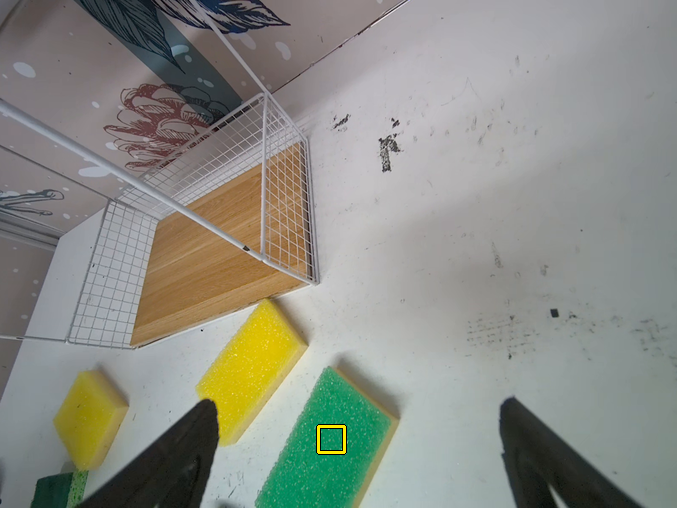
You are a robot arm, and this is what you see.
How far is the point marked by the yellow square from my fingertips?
around 15.2 cm
